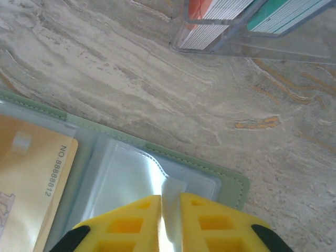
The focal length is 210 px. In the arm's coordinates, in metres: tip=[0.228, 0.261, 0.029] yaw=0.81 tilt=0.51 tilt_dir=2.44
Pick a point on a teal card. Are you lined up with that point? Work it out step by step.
Teal card: pixel (281, 16)
Spot straight below the gripper: (171, 200)
Gap right in the image: about 0.041 m
Gap up in the image: about 0.072 m
Image right, in the arm's axes = (cos(yaw), sin(yaw)) = (cos(0.81), sin(0.81)) = (0.689, 0.724)
Image up, in the arm's axes = (-sin(yaw), cos(yaw)) = (-0.724, 0.689)
Move = gap right * image right + gap up * image up = 0.041 * (0.689, 0.724) + 0.072 * (-0.724, 0.689) = (-0.024, 0.079) m
Goal = tip + move = (0.228, 0.261) + (-0.024, 0.079) = (0.204, 0.340) m
Length of the move = sqrt((-0.024)^2 + 0.079^2) = 0.083 m
Lined up (within 0.02 m)? 0.083 >= 0.02, so no
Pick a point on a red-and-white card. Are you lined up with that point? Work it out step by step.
Red-and-white card: pixel (210, 27)
Spot straight below the gripper: (171, 200)
Gap right in the image: about 0.017 m
Gap up in the image: about 0.075 m
Image right, in the arm's axes = (cos(yaw), sin(yaw)) = (cos(0.81), sin(0.81)) = (0.689, 0.724)
Image up, in the arm's axes = (-sin(yaw), cos(yaw)) = (-0.724, 0.689)
Move = gap right * image right + gap up * image up = 0.017 * (0.689, 0.724) + 0.075 * (-0.724, 0.689) = (-0.043, 0.064) m
Goal = tip + move = (0.228, 0.261) + (-0.043, 0.064) = (0.185, 0.325) m
Length of the move = sqrt((-0.043)^2 + 0.064^2) = 0.077 m
Lined up (within 0.02 m)? 0.077 >= 0.02, so no
